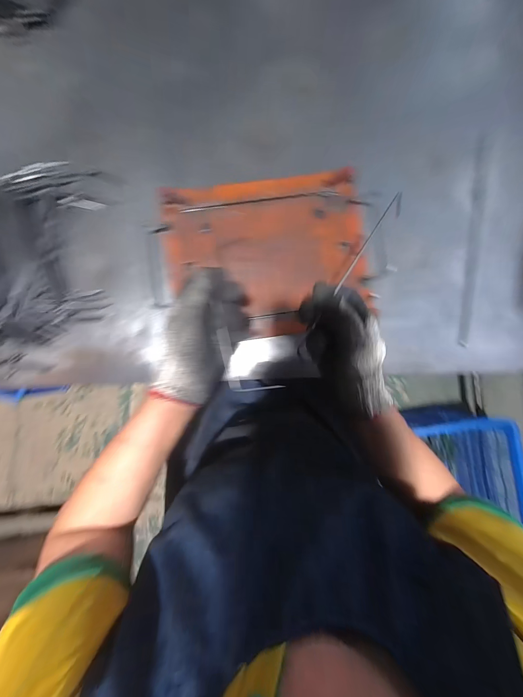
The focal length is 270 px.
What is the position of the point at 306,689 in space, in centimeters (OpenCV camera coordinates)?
(2.5, 18.9, 14.8)

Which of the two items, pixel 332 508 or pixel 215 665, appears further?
pixel 332 508

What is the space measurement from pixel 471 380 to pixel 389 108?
0.990 meters

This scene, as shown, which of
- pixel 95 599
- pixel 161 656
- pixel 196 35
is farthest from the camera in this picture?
pixel 196 35

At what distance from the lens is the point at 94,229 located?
418 millimetres

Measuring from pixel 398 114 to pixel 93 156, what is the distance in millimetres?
513

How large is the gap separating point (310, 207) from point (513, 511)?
117.3cm

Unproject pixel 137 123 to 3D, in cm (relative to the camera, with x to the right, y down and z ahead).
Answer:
(-20.0, -36.2, 43.0)

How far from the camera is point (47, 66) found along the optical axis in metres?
0.441

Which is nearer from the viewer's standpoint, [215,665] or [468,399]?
[215,665]

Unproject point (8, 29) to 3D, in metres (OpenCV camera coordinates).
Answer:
(-0.415, -0.523, 0.437)

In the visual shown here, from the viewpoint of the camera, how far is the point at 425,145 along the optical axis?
0.451 metres

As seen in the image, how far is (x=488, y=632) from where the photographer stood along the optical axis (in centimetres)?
15.1

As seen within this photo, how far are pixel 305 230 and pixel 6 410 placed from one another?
1339mm

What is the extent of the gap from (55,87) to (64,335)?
415mm

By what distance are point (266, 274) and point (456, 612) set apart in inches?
15.55

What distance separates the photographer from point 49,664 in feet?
0.567

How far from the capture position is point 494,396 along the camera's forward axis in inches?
50.30

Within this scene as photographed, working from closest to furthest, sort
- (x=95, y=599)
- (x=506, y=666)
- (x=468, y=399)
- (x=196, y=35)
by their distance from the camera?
1. (x=506, y=666)
2. (x=95, y=599)
3. (x=196, y=35)
4. (x=468, y=399)

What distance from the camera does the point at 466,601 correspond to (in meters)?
0.168

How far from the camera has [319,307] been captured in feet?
0.916

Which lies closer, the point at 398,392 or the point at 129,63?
the point at 129,63

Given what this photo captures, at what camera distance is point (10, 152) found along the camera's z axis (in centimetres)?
44.7
